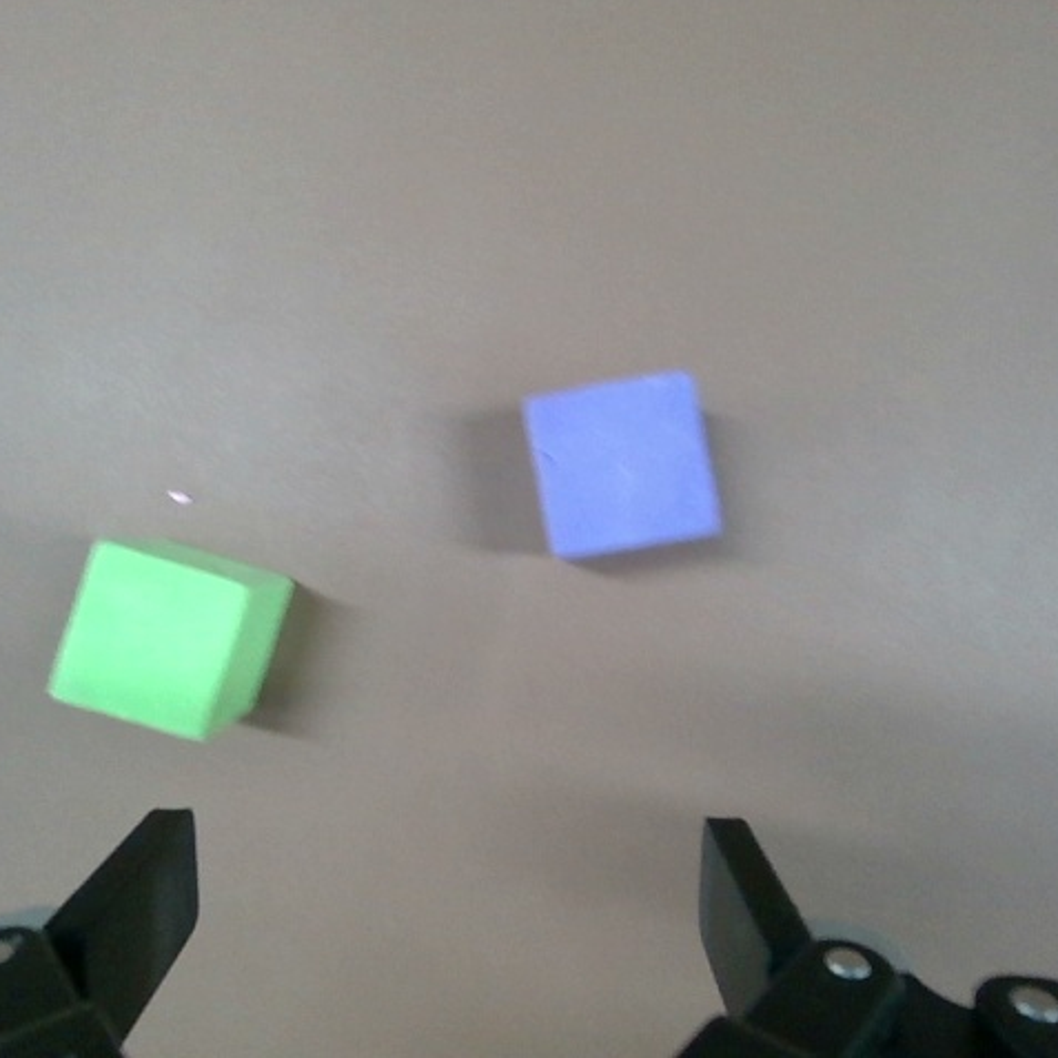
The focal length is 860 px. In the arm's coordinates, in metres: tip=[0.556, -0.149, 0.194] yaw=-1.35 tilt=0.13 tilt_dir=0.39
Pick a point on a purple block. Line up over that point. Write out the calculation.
Purple block: pixel (617, 446)
Where the gripper would land: (492, 702)
Offset right in the image ≈ 0.049 m
Offset up in the image ≈ 0.099 m
Image right, in the arm's axes = (cos(yaw), sin(yaw)) = (cos(-1.35), sin(-1.35)) = (0.219, -0.976)
Image up, in the arm's axes = (-sin(yaw), cos(yaw)) = (0.976, 0.219)
Move = offset right × image right + offset up × image up = 0.049 × (0.219, -0.976) + 0.099 × (0.976, 0.219) = (0.107, -0.026) m
New position = tip + move = (0.556, -0.149) + (0.107, -0.026) = (0.663, -0.175) m
Distance to move = √(0.107² + (-0.026)²) = 0.110 m
Lined up to begin with (within 0.02 m)? 0.110 ≥ 0.02, so no
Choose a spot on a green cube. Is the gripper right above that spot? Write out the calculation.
Green cube: pixel (174, 626)
Where the gripper would land: (492, 702)
Offset right in the image ≈ -0.111 m
Offset up in the image ≈ 0.038 m
Image right, in the arm's axes = (cos(yaw), sin(yaw)) = (cos(-1.35), sin(-1.35)) = (0.219, -0.976)
Image up, in the arm's axes = (-sin(yaw), cos(yaw)) = (0.976, 0.219)
Move = offset right × image right + offset up × image up = -0.111 × (0.219, -0.976) + 0.038 × (0.976, 0.219) = (0.013, 0.117) m
New position = tip + move = (0.556, -0.149) + (0.013, 0.117) = (0.569, -0.032) m
Distance to move = √(0.013² + 0.117²) = 0.118 m
Lined up (within 0.02 m)? 0.118 ≥ 0.02, so no
